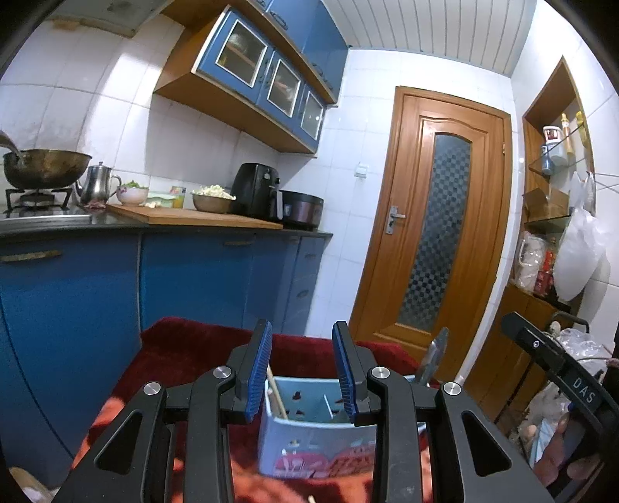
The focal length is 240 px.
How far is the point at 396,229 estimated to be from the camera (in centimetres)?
139.5

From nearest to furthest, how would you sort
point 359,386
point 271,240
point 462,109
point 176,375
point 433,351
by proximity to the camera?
point 359,386
point 433,351
point 176,375
point 271,240
point 462,109

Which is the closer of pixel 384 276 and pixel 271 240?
pixel 271 240

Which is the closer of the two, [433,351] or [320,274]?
[433,351]

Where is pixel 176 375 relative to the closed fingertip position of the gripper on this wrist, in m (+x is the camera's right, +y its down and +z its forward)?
(-0.193, 0.133, 0.169)

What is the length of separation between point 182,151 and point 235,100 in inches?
14.28

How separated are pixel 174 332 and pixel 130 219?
0.947ft

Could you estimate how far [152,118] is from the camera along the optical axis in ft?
2.425

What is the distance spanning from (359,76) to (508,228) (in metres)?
1.485

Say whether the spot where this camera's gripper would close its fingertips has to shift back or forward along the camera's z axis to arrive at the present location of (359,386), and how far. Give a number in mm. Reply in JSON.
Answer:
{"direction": "back", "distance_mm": 59}

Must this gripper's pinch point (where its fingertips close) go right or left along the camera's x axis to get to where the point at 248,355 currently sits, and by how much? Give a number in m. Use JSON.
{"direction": "left", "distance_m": 0.022}

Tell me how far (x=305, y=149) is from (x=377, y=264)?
0.896 m

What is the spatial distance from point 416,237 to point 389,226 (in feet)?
0.625

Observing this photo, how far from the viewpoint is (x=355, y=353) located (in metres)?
0.090

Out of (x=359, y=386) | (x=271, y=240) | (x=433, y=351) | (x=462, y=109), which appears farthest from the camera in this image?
(x=462, y=109)

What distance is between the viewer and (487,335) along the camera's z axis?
1118mm

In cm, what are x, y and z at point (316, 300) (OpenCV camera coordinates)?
(8.6, 24.7, 166.0)

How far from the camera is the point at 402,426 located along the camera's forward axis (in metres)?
0.051

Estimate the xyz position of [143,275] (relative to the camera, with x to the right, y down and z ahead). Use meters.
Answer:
(-0.392, 0.026, 0.490)

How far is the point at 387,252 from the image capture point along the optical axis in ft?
4.692

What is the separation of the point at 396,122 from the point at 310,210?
85.0 cm

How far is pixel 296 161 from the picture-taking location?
63.60 inches

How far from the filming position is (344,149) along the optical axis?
1470 mm

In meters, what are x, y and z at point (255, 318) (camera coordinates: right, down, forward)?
(-0.217, 0.239, 1.041)

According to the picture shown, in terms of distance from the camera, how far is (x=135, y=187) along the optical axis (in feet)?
1.953

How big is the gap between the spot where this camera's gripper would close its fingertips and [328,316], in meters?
1.550
